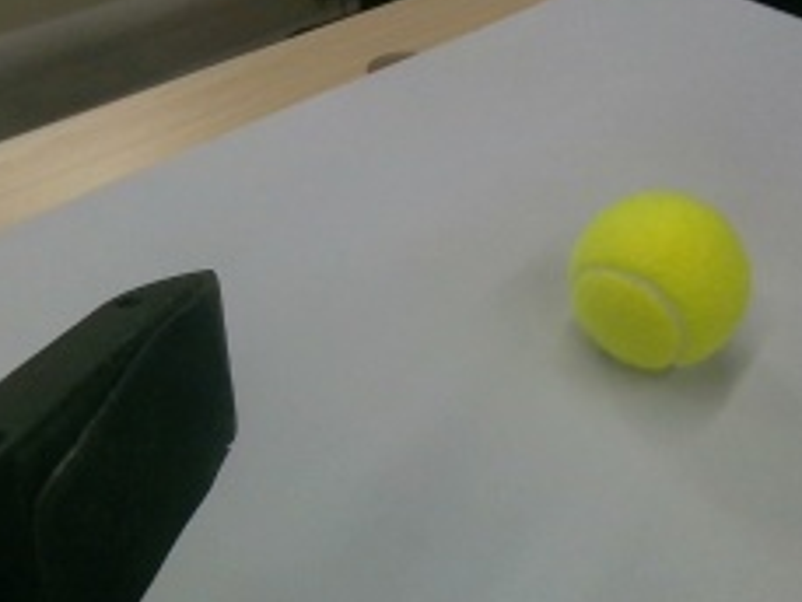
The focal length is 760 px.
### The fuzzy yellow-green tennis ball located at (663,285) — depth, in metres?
About 0.258 metres

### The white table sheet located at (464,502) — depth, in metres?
About 0.249 metres

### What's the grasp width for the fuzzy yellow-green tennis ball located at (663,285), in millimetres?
About 65 millimetres

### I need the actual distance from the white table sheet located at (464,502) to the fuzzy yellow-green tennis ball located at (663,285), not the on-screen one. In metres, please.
About 0.098 metres

